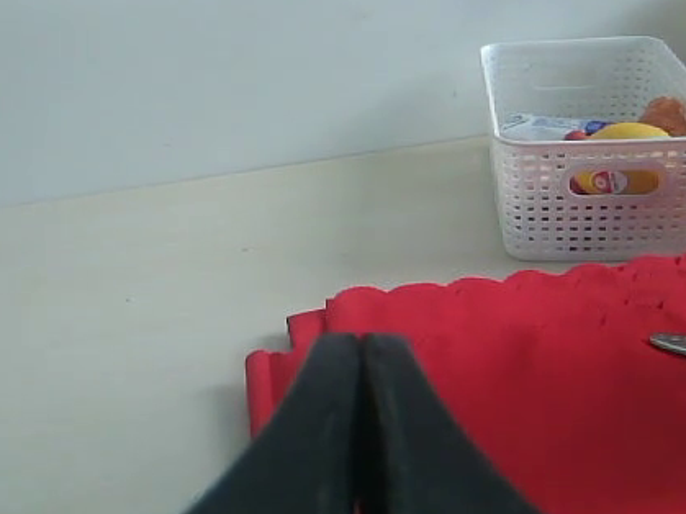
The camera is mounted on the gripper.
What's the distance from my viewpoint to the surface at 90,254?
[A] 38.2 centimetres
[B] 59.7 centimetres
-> [B]
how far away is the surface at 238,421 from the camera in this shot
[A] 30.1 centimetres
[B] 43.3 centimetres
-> [B]
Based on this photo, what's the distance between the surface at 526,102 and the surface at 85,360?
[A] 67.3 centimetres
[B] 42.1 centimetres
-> [B]
